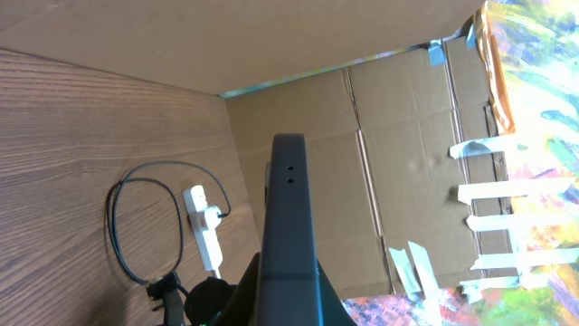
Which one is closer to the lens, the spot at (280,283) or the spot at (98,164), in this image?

For the spot at (280,283) versus the spot at (98,164), closer to the camera is the spot at (280,283).

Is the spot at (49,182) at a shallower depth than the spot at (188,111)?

Yep.

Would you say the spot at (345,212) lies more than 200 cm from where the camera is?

Nope.

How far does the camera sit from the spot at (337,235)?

The photo places the spot at (337,235) at a depth of 104.2 cm.

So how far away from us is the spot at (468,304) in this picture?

The spot at (468,304) has a depth from the camera of 100.1 cm.

